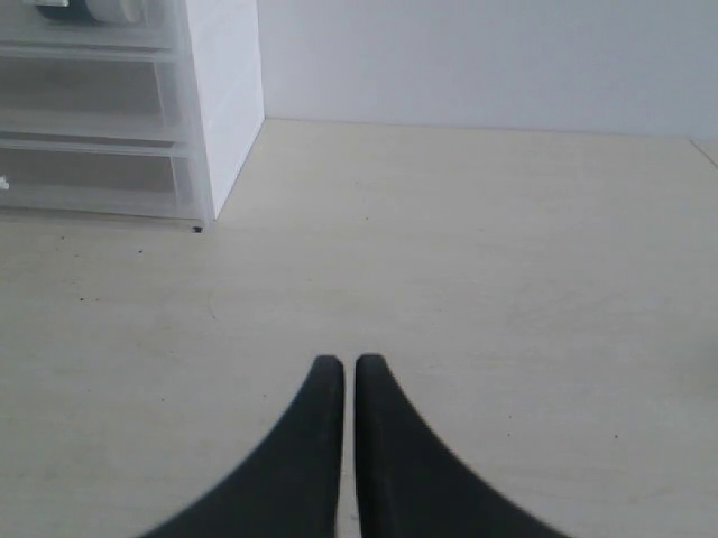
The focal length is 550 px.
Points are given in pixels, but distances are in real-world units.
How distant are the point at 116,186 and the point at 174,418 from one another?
0.240 m

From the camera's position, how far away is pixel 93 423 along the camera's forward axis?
1.034 feet

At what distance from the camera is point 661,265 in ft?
1.499

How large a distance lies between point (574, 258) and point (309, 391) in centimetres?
41.0

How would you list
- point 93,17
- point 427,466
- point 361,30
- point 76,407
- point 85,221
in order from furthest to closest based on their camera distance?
1. point 361,30
2. point 85,221
3. point 93,17
4. point 76,407
5. point 427,466

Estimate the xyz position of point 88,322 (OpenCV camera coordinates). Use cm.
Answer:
(-18.4, 5.2, 38.1)

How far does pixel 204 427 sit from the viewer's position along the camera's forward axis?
315 mm

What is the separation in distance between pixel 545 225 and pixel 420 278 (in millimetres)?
145

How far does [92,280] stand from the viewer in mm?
418

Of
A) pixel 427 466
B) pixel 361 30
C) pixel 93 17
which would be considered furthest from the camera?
pixel 361 30

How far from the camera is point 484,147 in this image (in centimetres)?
63.4

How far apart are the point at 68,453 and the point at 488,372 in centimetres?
24.6

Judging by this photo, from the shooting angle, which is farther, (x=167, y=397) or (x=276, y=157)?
(x=276, y=157)

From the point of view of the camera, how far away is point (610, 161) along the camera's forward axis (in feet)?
2.005

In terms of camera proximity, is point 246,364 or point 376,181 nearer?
point 246,364

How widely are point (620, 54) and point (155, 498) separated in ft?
1.999

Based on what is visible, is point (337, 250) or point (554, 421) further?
point (337, 250)

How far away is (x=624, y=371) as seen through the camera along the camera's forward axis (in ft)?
1.180

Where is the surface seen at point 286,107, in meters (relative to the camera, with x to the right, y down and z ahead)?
(-0.086, -0.169, 0.671)

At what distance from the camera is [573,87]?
63.4 centimetres

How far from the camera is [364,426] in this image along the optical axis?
9.0 cm

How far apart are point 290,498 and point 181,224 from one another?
443 mm

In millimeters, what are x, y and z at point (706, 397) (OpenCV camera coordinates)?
(215, 93, 345)
